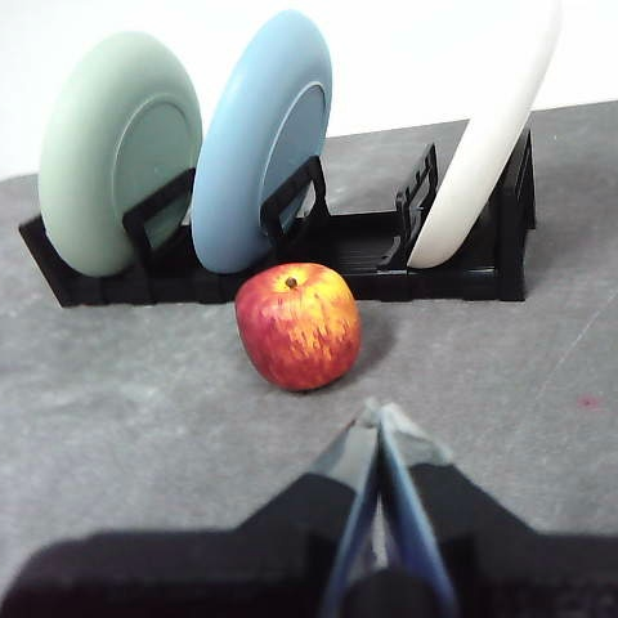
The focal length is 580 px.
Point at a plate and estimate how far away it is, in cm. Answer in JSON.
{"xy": [122, 134], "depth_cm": 41.1}
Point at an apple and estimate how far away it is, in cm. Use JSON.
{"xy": [298, 316], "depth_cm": 31.4}
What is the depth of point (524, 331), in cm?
35.7
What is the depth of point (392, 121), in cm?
77.2
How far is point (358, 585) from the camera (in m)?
0.106
